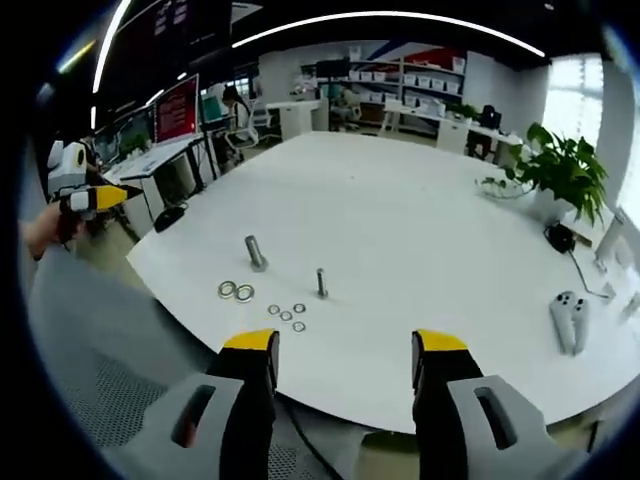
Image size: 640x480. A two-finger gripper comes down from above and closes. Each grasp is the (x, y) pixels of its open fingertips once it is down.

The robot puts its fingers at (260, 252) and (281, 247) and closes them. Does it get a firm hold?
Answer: No

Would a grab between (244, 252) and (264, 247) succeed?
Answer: Yes

